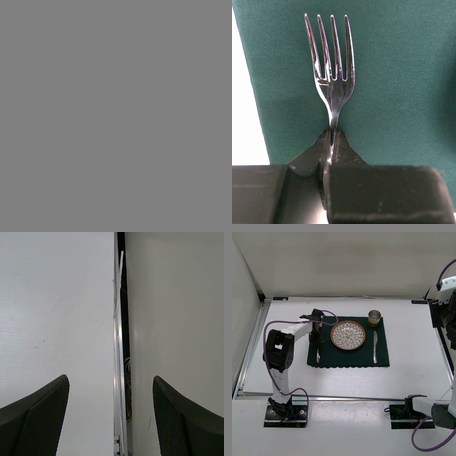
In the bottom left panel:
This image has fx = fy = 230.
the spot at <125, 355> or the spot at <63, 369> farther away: the spot at <125, 355>
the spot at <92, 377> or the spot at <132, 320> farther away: the spot at <132, 320>
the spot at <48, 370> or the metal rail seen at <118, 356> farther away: the metal rail seen at <118, 356>
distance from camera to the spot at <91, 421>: 53.9 centimetres
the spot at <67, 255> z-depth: 59.5 centimetres
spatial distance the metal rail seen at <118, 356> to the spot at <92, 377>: 9.4 centimetres
